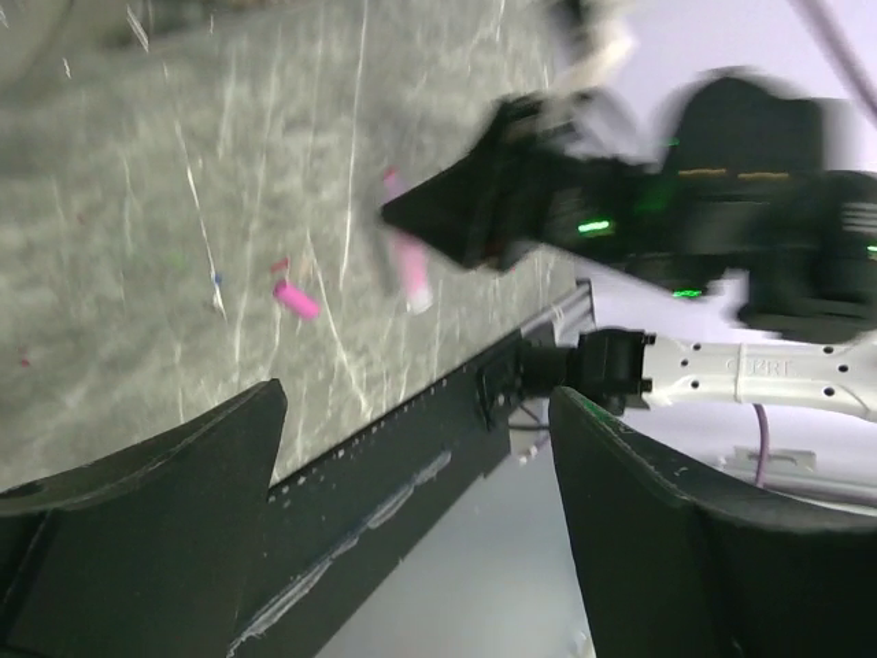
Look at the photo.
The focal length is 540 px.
**Question:** Which way should I push the pink pen at (288, 294) to get it farther from the lilac-pink pen at (421, 288): left or right, from the camera's view?
**Answer:** left

**Question:** Suppose a hand passes sideways just in front of the lens, blocking the pink pen at (288, 294) earlier than the lilac-pink pen at (421, 288). From which side, right or left, did it enter?
**Answer:** left

